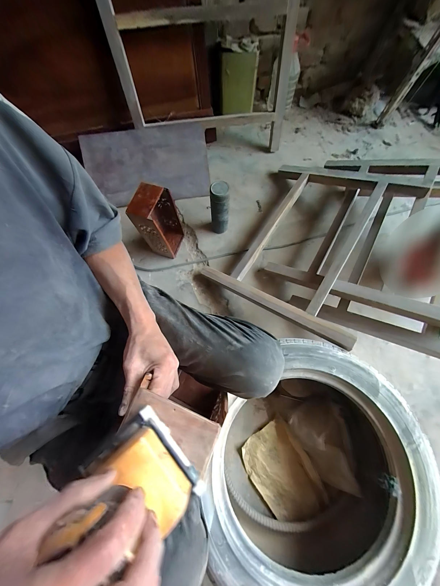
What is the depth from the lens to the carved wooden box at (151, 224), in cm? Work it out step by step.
Edge pixels: (137, 188), (179, 247)
Physical span across the line of sight ~ 26.6 cm
Apparent span = sqrt((179 - 137)**2 + (247 - 188)**2) = 72 px
Focal length ~ 200 px
Distance from the camera = focal length * physical span / apparent span = 200 * 26.6 / 72 = 73.9 cm
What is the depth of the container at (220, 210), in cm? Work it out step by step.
Edge pixels: (218, 181), (222, 233)
Physical span across the line of sight ~ 20.5 cm
Apparent span = sqrt((222 - 218)**2 + (233 - 181)**2) = 52 px
Distance from the camera = focal length * physical span / apparent span = 200 * 20.5 / 52 = 78.8 cm
